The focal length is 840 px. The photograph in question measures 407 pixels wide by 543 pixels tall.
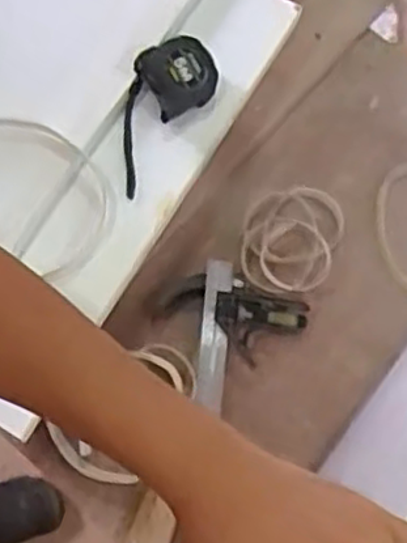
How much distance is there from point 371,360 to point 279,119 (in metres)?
0.274

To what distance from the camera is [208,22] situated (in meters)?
0.806

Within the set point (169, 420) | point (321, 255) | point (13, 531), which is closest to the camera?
point (169, 420)

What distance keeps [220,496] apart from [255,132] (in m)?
0.547

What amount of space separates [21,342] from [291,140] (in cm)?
53.2

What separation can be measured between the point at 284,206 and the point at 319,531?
0.482 meters

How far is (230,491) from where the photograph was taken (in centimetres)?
43.7

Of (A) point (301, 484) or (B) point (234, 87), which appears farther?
(B) point (234, 87)

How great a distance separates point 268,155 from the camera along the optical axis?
0.901 meters

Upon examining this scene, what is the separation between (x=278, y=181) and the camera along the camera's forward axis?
884 millimetres

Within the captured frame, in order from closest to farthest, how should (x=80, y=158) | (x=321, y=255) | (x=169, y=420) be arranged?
1. (x=169, y=420)
2. (x=80, y=158)
3. (x=321, y=255)

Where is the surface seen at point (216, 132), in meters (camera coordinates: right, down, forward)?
(0.012, -0.133, 0.799)

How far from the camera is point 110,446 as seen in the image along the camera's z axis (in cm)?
44.8

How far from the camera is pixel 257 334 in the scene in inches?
33.24

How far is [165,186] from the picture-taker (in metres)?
0.775

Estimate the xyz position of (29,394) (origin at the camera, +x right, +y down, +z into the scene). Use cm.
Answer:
(-9.5, 6.7, 45.4)

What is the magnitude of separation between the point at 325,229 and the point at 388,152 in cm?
11.4

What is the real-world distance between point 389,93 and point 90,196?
1.235 feet

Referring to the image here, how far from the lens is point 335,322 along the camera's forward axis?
87.1 cm

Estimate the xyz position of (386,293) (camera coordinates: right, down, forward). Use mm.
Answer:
(186, 22, 882)

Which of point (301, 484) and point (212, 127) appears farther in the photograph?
point (212, 127)

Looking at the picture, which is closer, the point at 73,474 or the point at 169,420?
the point at 169,420

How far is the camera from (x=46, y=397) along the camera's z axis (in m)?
0.451
